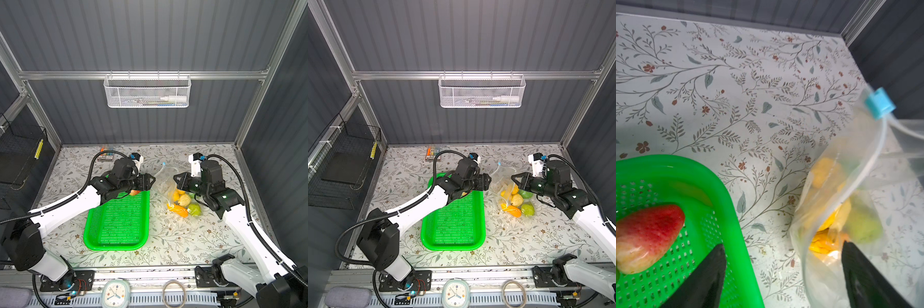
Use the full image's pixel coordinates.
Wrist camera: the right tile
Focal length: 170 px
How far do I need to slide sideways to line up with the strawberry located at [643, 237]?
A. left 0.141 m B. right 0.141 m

A

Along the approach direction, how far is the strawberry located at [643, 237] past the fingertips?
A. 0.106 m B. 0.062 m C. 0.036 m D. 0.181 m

B

